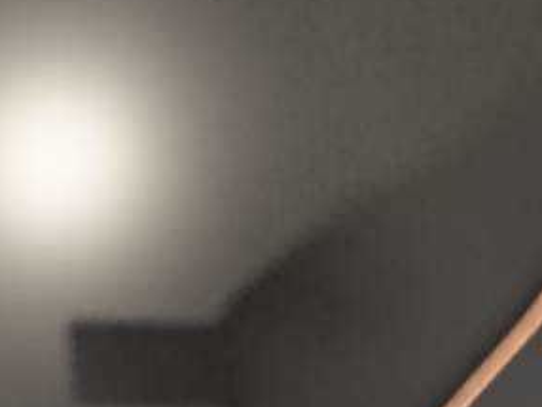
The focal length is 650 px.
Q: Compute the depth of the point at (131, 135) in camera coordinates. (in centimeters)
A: 12.2 centimeters
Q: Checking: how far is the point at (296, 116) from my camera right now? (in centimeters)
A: 12.3 centimeters
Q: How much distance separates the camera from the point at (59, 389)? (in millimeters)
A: 138 millimeters
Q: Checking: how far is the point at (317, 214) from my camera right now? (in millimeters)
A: 129 millimeters
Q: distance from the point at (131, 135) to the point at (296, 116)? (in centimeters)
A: 3.1 centimeters
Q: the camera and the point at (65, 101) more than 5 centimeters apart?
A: Yes
